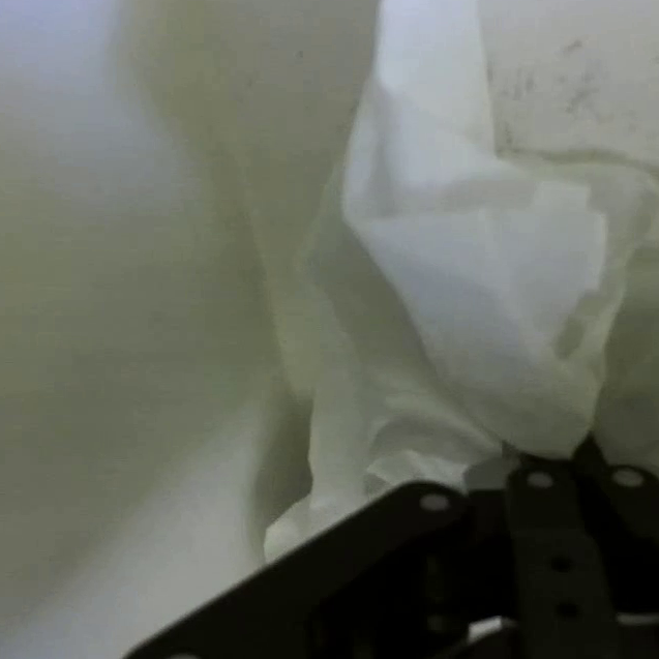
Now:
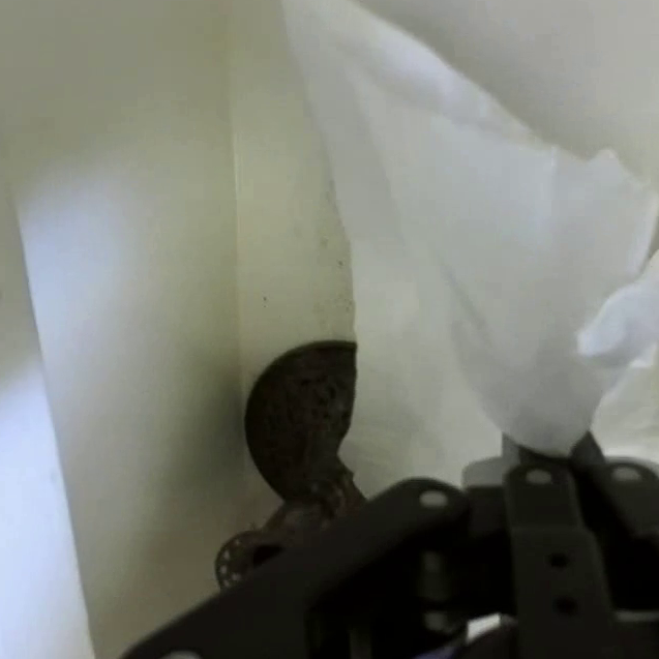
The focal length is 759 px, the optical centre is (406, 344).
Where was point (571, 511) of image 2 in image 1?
on the gripper
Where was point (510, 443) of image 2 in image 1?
moved
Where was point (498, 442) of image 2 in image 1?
moved
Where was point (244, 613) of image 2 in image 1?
on the gripper
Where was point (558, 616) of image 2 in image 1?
on the gripper
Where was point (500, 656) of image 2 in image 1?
on the gripper
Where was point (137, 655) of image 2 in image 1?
on the gripper
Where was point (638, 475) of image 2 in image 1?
on the gripper
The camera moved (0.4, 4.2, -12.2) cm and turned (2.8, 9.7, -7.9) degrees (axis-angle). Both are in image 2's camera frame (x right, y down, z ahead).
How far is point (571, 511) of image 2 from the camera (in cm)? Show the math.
In image 1: it moves with the camera, so can't triangulate
Estimated depth ≈ 11.9 cm
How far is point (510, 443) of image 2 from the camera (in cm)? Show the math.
In image 1: it moved, so can't triangulate
Estimated depth ≈ 15.0 cm
